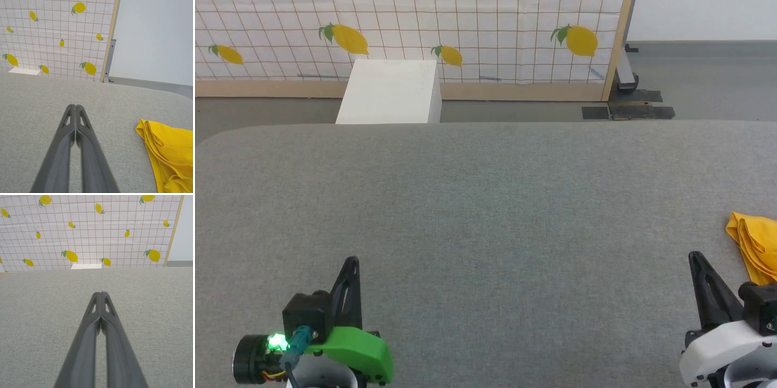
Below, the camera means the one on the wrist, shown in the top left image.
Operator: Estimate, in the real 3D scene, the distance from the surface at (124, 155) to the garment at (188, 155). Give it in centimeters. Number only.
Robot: 9.3
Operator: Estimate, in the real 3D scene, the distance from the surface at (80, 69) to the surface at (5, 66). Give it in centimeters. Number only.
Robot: 59.6
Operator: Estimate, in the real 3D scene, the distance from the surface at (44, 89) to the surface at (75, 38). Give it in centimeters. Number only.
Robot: 57.1
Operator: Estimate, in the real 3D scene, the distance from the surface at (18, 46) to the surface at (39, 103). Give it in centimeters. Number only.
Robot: 76.1
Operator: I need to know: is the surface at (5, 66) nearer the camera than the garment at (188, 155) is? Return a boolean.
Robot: false
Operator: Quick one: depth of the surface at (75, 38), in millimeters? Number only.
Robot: 824
